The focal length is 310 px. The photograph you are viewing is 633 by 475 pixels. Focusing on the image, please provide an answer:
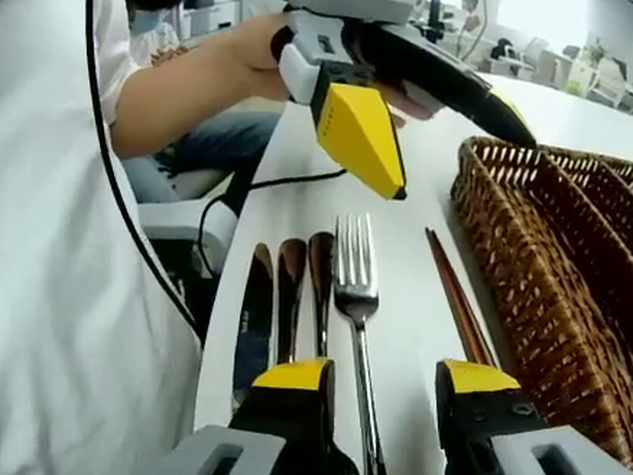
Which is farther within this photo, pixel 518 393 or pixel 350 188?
pixel 350 188

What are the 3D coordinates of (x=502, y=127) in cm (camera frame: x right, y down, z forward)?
(11.4, -7.0, 15.8)

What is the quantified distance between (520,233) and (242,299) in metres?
0.16

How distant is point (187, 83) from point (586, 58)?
389.0 centimetres

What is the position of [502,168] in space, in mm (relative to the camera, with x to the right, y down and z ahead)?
(159, -62, 227)

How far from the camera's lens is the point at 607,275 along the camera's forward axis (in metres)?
0.13

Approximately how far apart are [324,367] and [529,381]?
0.350 ft

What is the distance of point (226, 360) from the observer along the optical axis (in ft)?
0.50

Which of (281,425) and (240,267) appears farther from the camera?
(240,267)

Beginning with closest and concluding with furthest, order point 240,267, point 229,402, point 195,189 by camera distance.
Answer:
point 229,402, point 240,267, point 195,189

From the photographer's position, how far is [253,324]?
0.17m

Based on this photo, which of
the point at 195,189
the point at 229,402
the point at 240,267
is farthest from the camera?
the point at 195,189

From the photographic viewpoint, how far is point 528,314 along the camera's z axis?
4.84 inches

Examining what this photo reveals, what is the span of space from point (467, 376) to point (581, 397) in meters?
0.06

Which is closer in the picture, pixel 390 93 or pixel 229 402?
pixel 229 402

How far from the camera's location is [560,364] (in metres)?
0.09

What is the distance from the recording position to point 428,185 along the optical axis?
0.869ft

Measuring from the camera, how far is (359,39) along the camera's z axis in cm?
18.0

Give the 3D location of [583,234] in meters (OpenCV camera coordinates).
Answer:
(0.188, -0.002, 0.159)

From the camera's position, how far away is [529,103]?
0.47 metres

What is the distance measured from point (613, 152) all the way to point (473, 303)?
18.58 inches

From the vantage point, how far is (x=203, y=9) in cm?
198.8
